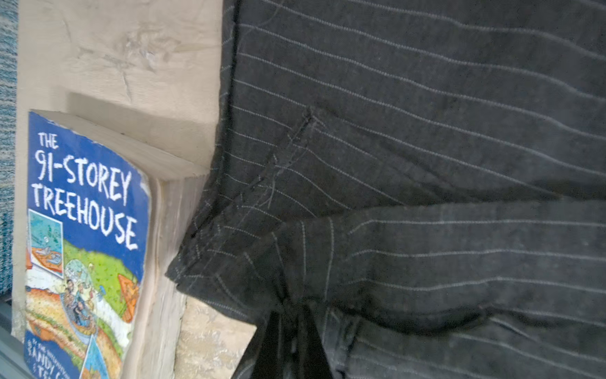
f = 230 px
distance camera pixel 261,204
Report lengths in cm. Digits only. 12.5
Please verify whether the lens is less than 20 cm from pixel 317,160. yep
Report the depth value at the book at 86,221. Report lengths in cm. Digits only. 13.2
